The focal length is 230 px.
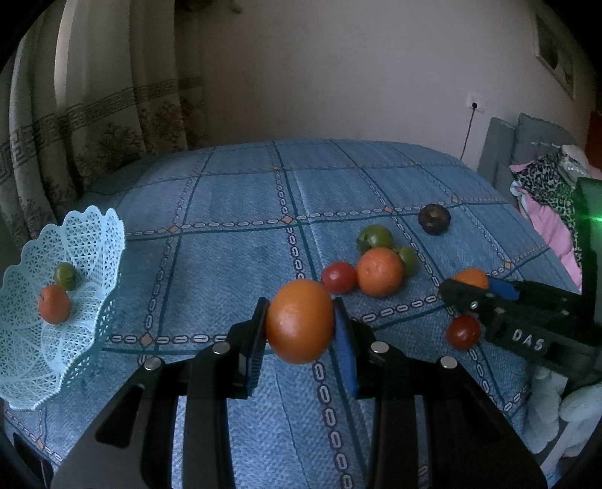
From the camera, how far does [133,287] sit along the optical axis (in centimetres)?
17.0

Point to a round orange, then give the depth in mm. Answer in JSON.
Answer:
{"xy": [300, 325], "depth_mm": 100}

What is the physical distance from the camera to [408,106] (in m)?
0.973

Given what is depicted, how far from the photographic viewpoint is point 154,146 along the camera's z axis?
1.781 feet

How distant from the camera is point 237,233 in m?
0.231

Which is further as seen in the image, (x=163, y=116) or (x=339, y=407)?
(x=163, y=116)

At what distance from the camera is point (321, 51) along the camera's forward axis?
782mm

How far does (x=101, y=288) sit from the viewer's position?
16.0cm

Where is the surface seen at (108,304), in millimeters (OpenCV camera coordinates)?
(-113, 34, 100)

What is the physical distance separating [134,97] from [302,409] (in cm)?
69.2

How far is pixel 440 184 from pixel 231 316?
0.359 m

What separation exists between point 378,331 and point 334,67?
1.141m

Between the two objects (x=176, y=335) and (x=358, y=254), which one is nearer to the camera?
(x=176, y=335)

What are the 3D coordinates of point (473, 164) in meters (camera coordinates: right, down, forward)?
(1.216, -0.573, 1.195)

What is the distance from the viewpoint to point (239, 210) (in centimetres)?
25.9

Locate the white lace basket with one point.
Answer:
(94,241)

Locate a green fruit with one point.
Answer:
(64, 274)

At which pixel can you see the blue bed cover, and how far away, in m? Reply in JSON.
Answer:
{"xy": [233, 263], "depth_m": 0.200}

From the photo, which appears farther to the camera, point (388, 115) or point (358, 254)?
point (388, 115)

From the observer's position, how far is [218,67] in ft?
2.536

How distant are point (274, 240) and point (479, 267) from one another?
0.232 meters
